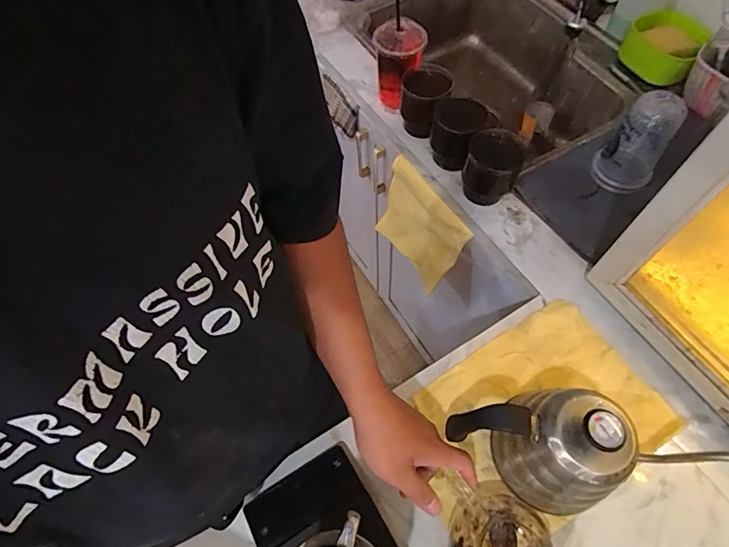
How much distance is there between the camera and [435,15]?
1190mm

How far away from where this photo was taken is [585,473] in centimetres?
40.8

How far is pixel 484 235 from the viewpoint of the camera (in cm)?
69.2

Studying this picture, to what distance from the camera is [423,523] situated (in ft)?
1.655

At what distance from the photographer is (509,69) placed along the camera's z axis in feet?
3.640

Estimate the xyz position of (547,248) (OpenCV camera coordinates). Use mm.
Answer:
(273, -37, 663)

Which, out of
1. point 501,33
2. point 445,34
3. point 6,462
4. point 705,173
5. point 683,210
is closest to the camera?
point 6,462

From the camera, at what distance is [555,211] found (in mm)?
688

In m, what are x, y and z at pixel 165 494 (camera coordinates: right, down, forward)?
(-0.145, 0.160, 0.319)

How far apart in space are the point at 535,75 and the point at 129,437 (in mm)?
1118

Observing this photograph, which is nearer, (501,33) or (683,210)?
(683,210)

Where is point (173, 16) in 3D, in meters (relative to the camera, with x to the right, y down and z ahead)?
(-0.134, -0.179, 0.304)

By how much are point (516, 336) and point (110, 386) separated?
0.501 metres

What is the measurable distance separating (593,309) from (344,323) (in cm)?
38.6

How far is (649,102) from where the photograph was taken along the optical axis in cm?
59.6

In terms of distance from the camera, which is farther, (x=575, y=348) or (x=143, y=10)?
(x=575, y=348)

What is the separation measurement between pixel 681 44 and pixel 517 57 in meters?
0.362

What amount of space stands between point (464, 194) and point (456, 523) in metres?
0.466

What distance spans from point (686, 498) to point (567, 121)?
830mm

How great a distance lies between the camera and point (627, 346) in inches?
23.07

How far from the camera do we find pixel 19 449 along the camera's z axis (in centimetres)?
22.3

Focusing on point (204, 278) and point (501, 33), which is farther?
point (501, 33)

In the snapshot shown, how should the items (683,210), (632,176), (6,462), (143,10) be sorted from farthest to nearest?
(632,176) → (683,210) → (143,10) → (6,462)
